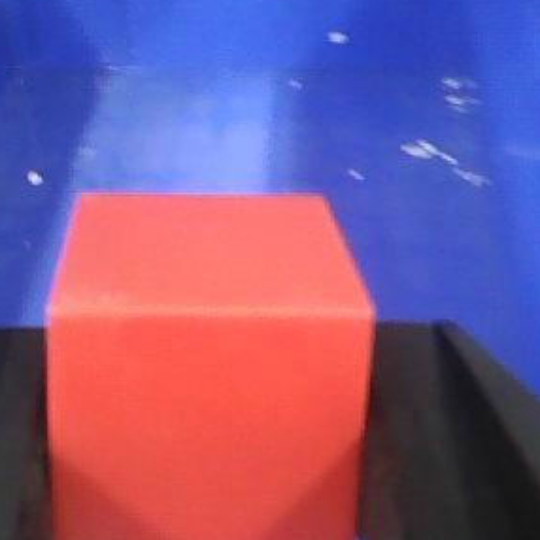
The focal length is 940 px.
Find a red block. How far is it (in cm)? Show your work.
Location: (212, 329)
Edges: (50, 385), (367, 385)
Size in pixels = 367 - 50 = 317 px
True size ≈ 3.4 cm
Distance from the camera = focal length × true size / size in pixels = 940 × 3.4 / 317 = 10.1 cm
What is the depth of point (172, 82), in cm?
64.8
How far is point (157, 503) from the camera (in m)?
0.10
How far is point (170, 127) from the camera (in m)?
0.61
